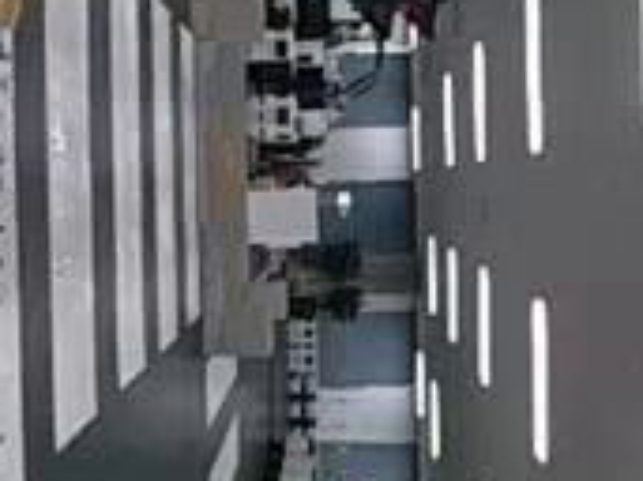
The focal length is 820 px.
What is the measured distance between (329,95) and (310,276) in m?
5.050

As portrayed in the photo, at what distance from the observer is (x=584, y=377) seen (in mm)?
5480

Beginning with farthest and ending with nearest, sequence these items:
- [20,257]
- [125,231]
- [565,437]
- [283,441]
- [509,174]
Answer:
[283,441] > [509,174] > [565,437] > [125,231] > [20,257]

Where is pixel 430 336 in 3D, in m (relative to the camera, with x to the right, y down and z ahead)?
(1.669, 1.485, 13.143)

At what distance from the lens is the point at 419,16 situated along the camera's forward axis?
6.453 meters

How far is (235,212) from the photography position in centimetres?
751.5

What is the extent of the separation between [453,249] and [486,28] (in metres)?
3.291

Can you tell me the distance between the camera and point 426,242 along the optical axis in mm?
13699

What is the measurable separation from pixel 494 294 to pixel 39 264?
6.048m

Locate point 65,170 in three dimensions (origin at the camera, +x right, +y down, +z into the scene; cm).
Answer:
(-105.6, -28.7, 327.1)

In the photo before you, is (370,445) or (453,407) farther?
(370,445)

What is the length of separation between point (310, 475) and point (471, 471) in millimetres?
2869

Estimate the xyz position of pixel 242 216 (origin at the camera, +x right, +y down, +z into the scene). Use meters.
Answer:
(-0.767, -0.239, 7.778)

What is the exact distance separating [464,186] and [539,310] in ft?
11.789

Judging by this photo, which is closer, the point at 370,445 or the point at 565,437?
the point at 565,437

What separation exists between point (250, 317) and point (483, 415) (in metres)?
3.444

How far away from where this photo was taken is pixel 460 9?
969.2cm

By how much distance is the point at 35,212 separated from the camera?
295.2 centimetres

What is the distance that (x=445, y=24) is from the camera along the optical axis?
1075.0cm

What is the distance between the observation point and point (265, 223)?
894.0 cm

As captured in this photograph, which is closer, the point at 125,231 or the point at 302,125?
the point at 125,231

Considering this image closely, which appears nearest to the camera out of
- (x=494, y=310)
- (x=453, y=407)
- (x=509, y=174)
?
(x=509, y=174)

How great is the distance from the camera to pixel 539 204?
6475 mm
